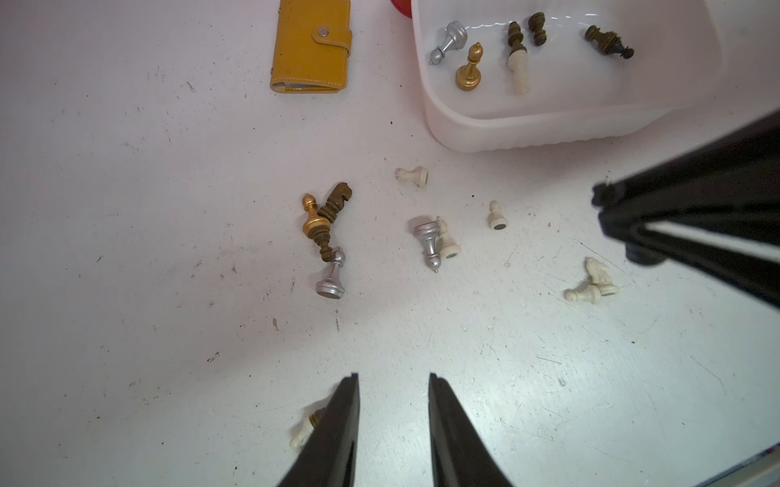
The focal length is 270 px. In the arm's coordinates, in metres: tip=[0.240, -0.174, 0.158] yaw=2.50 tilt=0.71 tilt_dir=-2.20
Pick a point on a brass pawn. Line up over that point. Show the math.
Brass pawn: at (537, 19)
Where the gripper would land: (393, 344)
Offset right in the image ≈ 0.153 m
Offset up in the image ≈ 0.304 m
Image right, in the arm's axes = (cos(yaw), sin(yaw)) = (cos(2.50), sin(2.50)) = (-0.801, 0.598)
Image up, in the arm's axes = (-sin(yaw), cos(yaw)) = (-0.598, -0.801)
Move = offset right × image right + offset up × image up = 0.153 × (-0.801, 0.598) + 0.304 × (-0.598, -0.801) = (-0.304, -0.152) m
Goal = tip + move = (0.240, -0.174) + (-0.304, -0.152) = (-0.064, -0.326) m
Length of the move = √((-0.304)² + (-0.152)²) = 0.340 m
Lined up already (within 0.02 m)? 0.340 ≥ 0.02, so no
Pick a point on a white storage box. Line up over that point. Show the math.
White storage box: at (594, 95)
Where the gripper would land: (393, 344)
Offset right in the image ≈ 0.208 m
Offset up in the image ≈ 0.228 m
Image right, in the arm's axes = (cos(yaw), sin(yaw)) = (cos(2.50), sin(2.50)) = (-0.801, 0.598)
Image up, in the arm's axes = (-sin(yaw), cos(yaw)) = (-0.598, -0.801)
Move = offset right × image right + offset up × image up = 0.208 × (-0.801, 0.598) + 0.228 × (-0.598, -0.801) = (-0.303, -0.058) m
Goal = tip + move = (0.240, -0.174) + (-0.303, -0.058) = (-0.063, -0.232) m
Length of the move = √((-0.303)² + (-0.058)²) = 0.309 m
Lined up already (within 0.02 m)? 0.309 ≥ 0.02, so no
